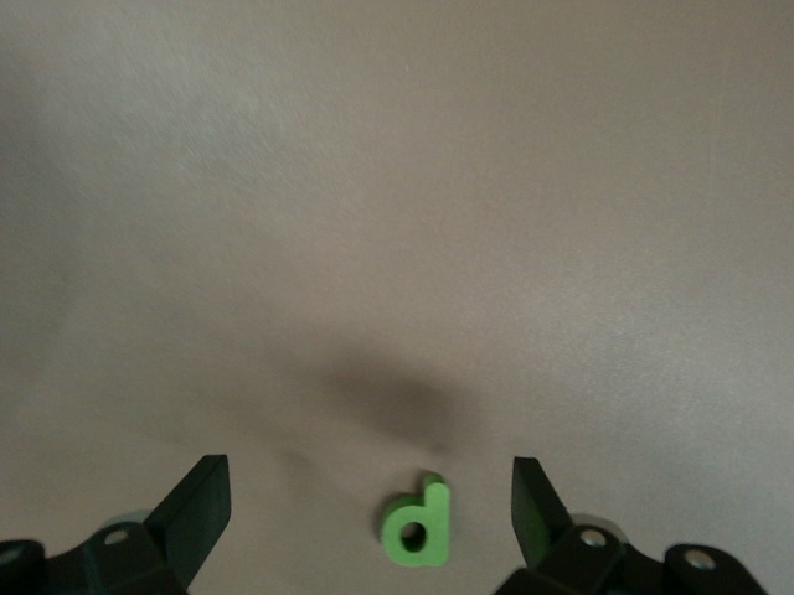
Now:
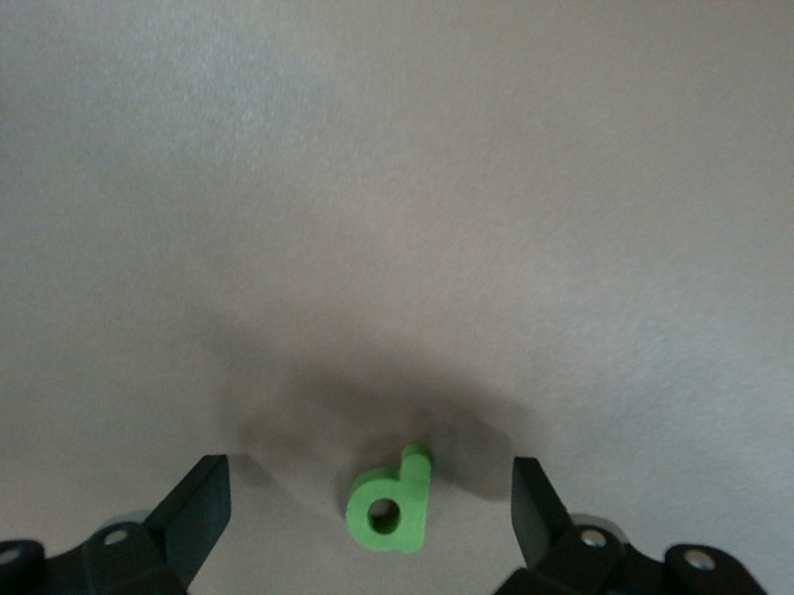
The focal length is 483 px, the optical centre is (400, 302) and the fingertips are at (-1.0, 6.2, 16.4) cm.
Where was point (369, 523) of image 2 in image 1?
[401, 544]
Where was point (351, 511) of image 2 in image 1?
[385, 535]
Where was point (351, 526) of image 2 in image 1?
[386, 548]
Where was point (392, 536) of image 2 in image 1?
[421, 553]
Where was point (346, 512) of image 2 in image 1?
[381, 537]
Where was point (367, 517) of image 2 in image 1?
[399, 539]
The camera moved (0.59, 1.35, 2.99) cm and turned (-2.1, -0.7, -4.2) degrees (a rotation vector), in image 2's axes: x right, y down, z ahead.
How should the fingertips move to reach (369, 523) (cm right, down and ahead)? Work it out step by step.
Same point in image 1: (401, 544)
Lens distortion: small
With the camera's turn undone = (401, 544) rotated by (2.1, 0.7, 4.2) degrees = (390, 522)
Parallax in x = 390 - 369 = 21 px
Pixels from centre = 390 - 400 = -10 px
Depth = (focal length · move right - pixels from centre · move ahead) / parallax = (483 · 0.59 - (-10) · 2.99) / 21 = (284.97 - (-29.9)) / 21 = 314.87 / 21 = 15.0 cm
Right of the camera = (x - centre x) · depth / focal length = (369 - 400) · 15.0 / 483 = -1.0 cm
Down from the camera = (y - centre y) · depth / focal length = (523 - 302) · 15.0 / 483 = 6.9 cm
From the fingertips = (right, down, depth) - fingertips = (-1.0, 6.9, 15.0) - (-1.0, 6.2, 16.4) = (0.0, 0.7, -1.4) cm
Would the fingertips close on that exact spot? yes
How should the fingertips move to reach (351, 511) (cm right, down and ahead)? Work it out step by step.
Same point in image 1: (385, 535)
Lens distortion: small
With the camera's turn undone = (385, 535) rotated by (2.1, 0.7, 4.2) degrees = (375, 512)
Parallax in x = 375 - 351 = 24 px
Pixels from centre = 375 - 400 = -25 px
Depth = (focal length · move right - pixels from centre · move ahead) / parallax = (483 · 0.59 - (-25) · 2.99) / 24 = (284.97 - (-74.75)) / 24 = 359.72 / 24 = 15.0 cm
Right of the camera = (x - centre x) · depth / focal length = (351 - 400) · 15.0 / 483 = -1.5 cm
Down from the camera = (y - centre y) · depth / focal length = (511 - 302) · 15.0 / 483 = 6.5 cm
From the fingertips = (right, down, depth) - fingertips = (-1.5, 6.5, 15.0) - (-1.0, 6.2, 16.4) = (-0.5, 0.3, -1.4) cm
Would the fingertips close on that exact spot? yes
